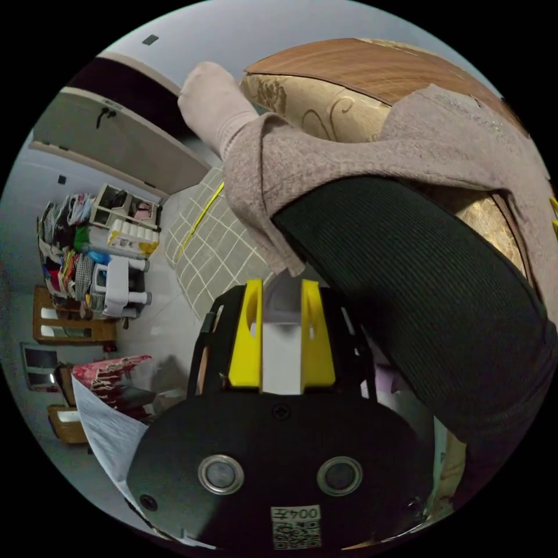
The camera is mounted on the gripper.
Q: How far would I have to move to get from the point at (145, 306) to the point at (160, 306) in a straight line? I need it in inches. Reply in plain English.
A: The distance separating the point at (145, 306) and the point at (160, 306) is roughly 14.6 inches.
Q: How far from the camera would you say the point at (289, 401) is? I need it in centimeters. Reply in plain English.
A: The distance between the lens and the point at (289, 401) is 4.9 centimeters.
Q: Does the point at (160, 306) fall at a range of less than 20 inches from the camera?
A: No.
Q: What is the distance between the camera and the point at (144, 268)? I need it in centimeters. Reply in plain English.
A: From where the picture was taken, the point at (144, 268) is about 162.5 centimeters away.
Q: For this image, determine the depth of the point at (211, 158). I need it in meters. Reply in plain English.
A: Along the camera's viewing axis, the point at (211, 158) is 1.348 meters out.
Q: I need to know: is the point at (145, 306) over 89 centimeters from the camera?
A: Yes.
